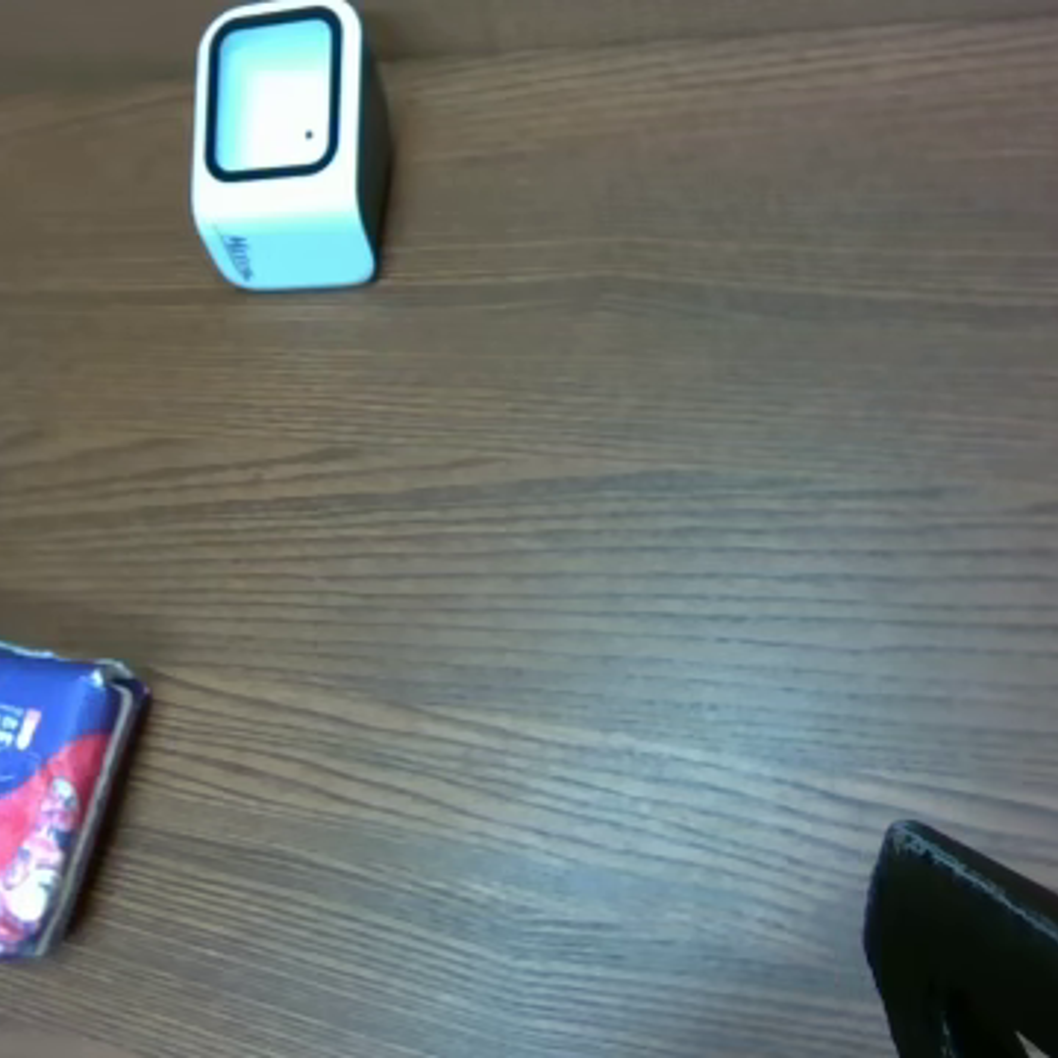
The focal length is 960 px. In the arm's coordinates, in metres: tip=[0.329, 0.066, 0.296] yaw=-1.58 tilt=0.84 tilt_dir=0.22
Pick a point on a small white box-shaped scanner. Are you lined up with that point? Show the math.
Small white box-shaped scanner: at (289, 174)
Going straight down, the gripper lands at: (600, 897)
Gap right in the picture ≈ -0.122 m
Gap up in the picture ≈ 0.327 m
Picture right, in the arm's axes = (cos(yaw), sin(yaw)) = (cos(-1.58), sin(-1.58)) = (-0.009, -1.000)
Picture up, in the arm's axes = (-sin(yaw), cos(yaw)) = (1.000, -0.009)
Move = gap right × picture right + gap up × picture up = -0.122 × (-0.009, -1.000) + 0.327 × (1.000, -0.009) = (0.328, 0.119) m
New position = tip + move = (0.329, 0.066) + (0.328, 0.119) = (0.657, 0.185) m
Length of the move = √(0.328² + 0.119²) = 0.349 m
Lined up (within 0.02 m)? 0.349 ≥ 0.02, so no
